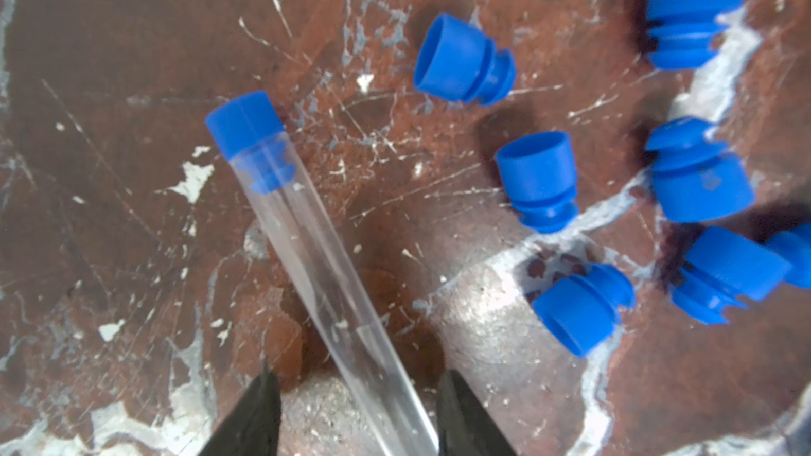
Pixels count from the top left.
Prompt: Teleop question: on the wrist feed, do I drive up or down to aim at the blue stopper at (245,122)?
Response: up

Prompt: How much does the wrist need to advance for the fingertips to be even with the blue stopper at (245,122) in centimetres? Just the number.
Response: 1.4

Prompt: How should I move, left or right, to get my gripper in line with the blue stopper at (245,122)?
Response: left

